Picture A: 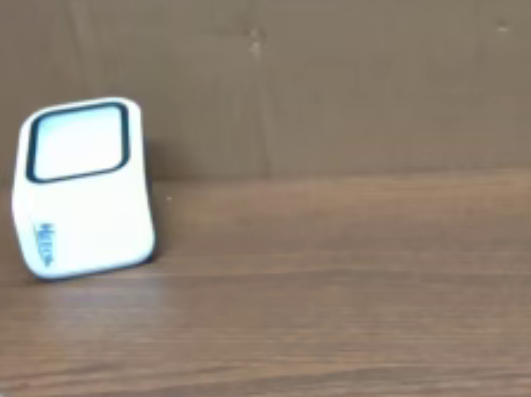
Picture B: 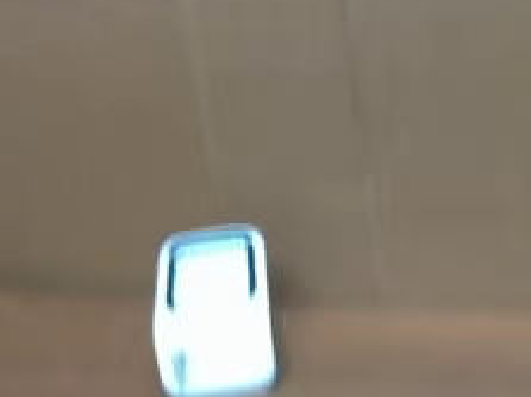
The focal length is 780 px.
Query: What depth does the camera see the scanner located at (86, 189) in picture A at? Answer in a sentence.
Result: Its depth is about 531 mm.
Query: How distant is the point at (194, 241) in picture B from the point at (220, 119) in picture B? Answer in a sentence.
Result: That's roughly 111 mm.
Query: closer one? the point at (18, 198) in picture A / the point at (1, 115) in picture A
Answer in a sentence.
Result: The point at (18, 198) in picture A is in front.
